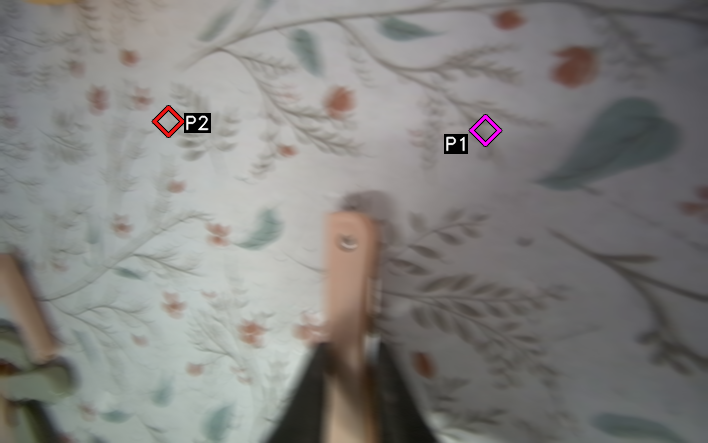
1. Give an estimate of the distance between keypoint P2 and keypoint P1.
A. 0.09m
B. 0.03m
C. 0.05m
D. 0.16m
D. 0.16m
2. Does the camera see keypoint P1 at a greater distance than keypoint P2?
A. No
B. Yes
A. No
